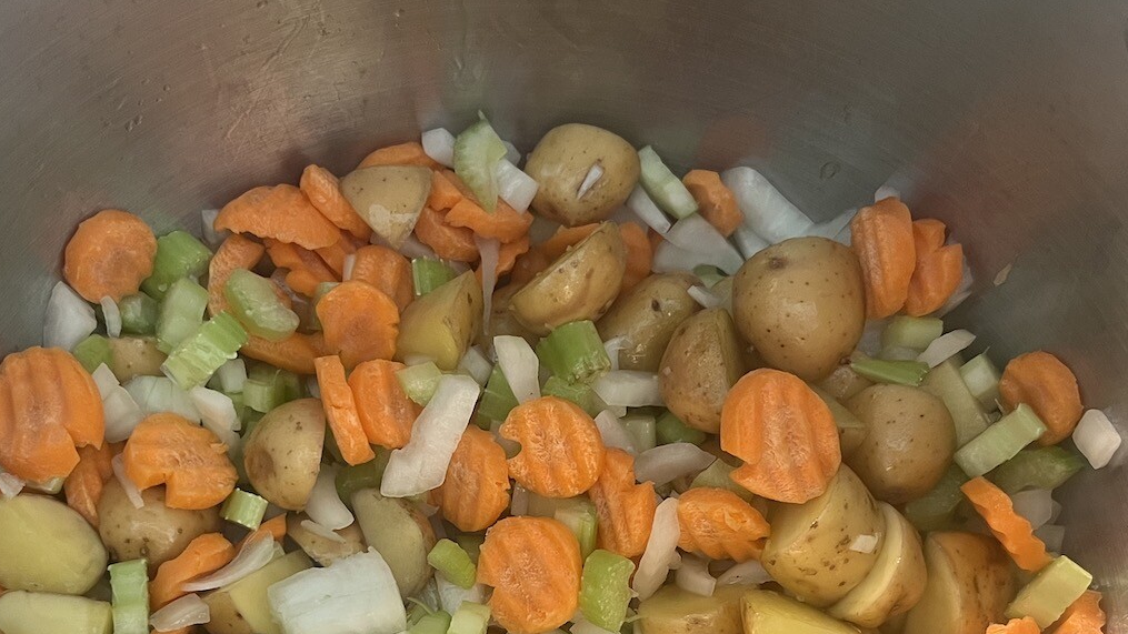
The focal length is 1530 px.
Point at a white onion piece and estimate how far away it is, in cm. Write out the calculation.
Position in the image: (432, 440)
Edge pixels: (397, 495), (470, 376)
Size in the image = √((470 − 397)² + (495 − 376)²) = 140 px
Actual size ≈ 3.3 cm
Depth = focal length × actual size / size in the image = 1530 × 3.3 / 140 = 36.1 cm
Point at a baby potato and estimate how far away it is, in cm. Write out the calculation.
Position in the image: (800, 305)
Edge pixels: (800, 238), (800, 374)
Size in the image = 374 − 238 = 136 px
Actual size ≈ 3.2 cm
Depth = focal length × actual size / size in the image = 1530 × 3.2 / 136 = 36.0 cm
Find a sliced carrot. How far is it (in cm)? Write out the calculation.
Position in the image: (40, 413)
Edge pixels: (35, 481), (45, 348)
Size in the image = √((45 − 35)² + (481 − 348)²) = 133 px
Actual size ≈ 3.1 cm
Depth = focal length × actual size / size in the image = 1530 × 3.1 / 133 = 35.7 cm
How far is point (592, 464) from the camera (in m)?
0.362
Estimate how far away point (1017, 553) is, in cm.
35.9
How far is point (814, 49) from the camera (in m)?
0.371
